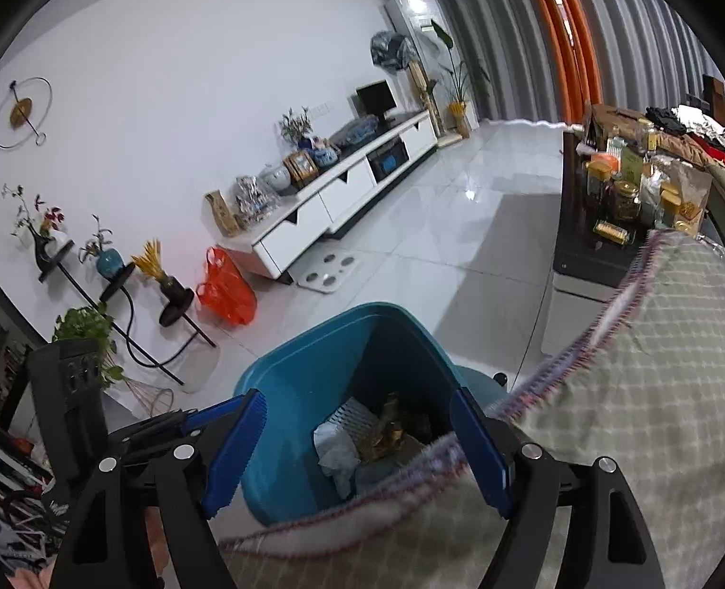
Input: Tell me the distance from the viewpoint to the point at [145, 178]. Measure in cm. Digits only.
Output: 108.7
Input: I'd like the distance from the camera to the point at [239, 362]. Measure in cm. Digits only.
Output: 129.2
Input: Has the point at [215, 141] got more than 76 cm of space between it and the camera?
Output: yes
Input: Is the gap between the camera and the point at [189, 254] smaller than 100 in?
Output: yes
